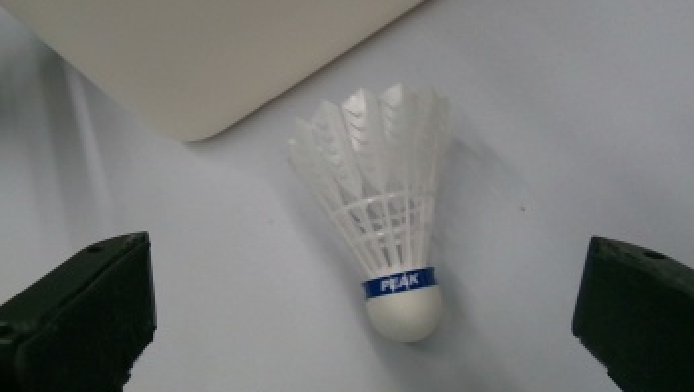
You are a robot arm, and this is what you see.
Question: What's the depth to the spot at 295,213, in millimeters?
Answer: 193 mm

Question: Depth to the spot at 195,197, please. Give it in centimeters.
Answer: 21.2 cm

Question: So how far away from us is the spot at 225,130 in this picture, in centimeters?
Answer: 22.6 cm

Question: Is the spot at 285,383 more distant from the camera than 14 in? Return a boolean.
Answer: false

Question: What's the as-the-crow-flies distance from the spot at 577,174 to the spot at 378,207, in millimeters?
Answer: 80 mm

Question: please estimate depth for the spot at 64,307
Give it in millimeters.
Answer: 60 mm

